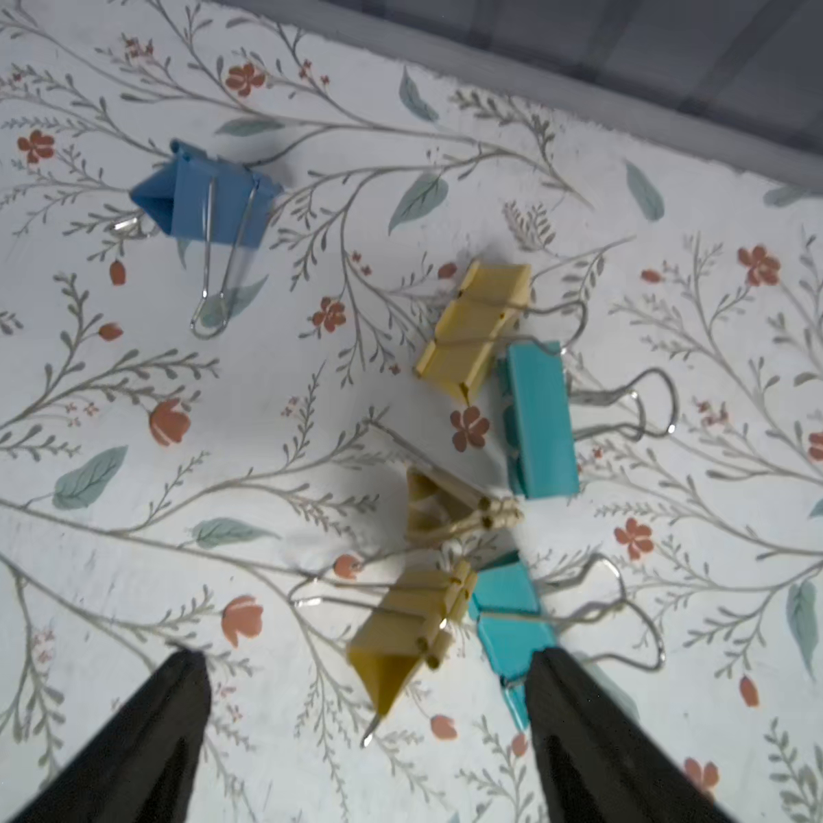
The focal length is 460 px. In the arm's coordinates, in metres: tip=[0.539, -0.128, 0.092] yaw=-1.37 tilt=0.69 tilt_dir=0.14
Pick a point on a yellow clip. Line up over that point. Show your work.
Yellow clip: pixel (455, 361)
Spot straight below the gripper: (354, 632)
Error right in the picture: about 0.037 m
Error up in the picture: about 0.082 m
Picture right, in the arm's axes = (cos(yaw), sin(yaw)) = (cos(-1.37), sin(-1.37)) = (0.199, -0.980)
Picture up, in the arm's axes = (-sin(yaw), cos(yaw)) = (0.980, 0.199)
Move = error right * picture right + error up * picture up = 0.037 * (0.199, -0.980) + 0.082 * (0.980, 0.199) = (0.088, -0.020) m
New position = tip + move = (0.539, -0.128) + (0.088, -0.020) = (0.627, -0.148) m
Length of the move = sqrt(0.088^2 + (-0.020)^2) = 0.090 m
Lined up before the move (within 0.02 m)? 0.090 >= 0.02, so no
